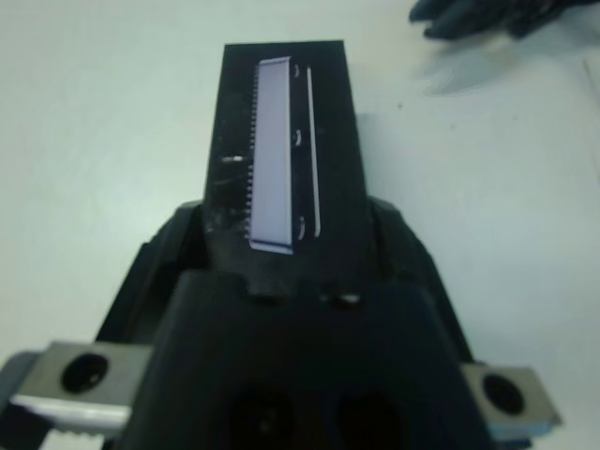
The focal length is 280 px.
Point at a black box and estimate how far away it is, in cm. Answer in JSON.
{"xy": [288, 217], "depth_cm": 9.2}
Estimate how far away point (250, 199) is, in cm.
9.6
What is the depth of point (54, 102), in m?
0.190
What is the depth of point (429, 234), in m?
0.153
